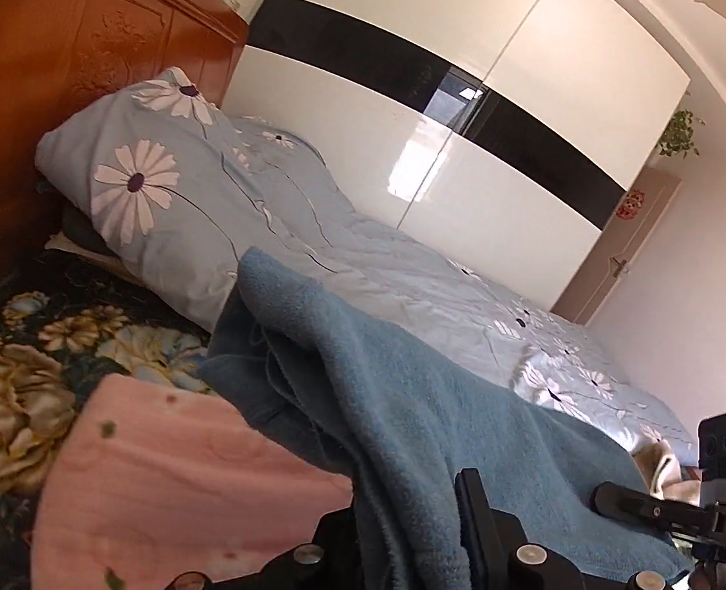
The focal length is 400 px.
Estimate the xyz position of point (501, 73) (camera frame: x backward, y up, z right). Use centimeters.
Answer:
(-155.9, 106.8, 58.7)

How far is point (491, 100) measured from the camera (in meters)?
1.620

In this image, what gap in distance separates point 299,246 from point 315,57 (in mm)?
1148

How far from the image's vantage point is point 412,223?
185.5 centimetres

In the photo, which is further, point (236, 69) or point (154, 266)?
point (236, 69)

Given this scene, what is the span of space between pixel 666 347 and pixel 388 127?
2408mm

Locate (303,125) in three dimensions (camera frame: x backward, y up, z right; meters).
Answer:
(-1.627, 0.756, -0.273)

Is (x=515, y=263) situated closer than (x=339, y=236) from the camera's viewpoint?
No

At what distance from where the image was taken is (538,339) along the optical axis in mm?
1266

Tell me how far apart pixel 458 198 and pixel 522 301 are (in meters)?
0.573

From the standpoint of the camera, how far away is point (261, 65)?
1.501 meters

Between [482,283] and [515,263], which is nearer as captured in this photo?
[482,283]

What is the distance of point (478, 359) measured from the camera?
824 millimetres

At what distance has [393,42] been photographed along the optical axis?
1.497 metres

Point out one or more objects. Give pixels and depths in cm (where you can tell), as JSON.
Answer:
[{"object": "folded blue fleece garment", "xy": [407, 411]}, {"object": "white wardrobe", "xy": [473, 114], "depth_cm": 165.2}, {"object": "folded pink garment", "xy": [163, 486]}]

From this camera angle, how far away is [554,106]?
1627 mm

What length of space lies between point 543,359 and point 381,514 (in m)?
1.071

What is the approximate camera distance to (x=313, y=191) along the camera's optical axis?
119.2 centimetres
